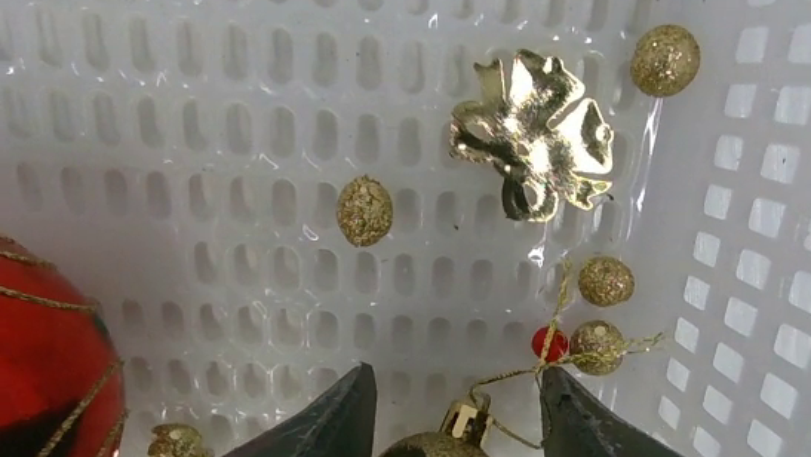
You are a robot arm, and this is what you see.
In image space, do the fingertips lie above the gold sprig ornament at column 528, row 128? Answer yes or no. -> no
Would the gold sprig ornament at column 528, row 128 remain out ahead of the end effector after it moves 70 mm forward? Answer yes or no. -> no
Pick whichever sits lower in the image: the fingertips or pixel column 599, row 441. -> pixel column 599, row 441
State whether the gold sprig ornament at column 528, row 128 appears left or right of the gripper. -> right
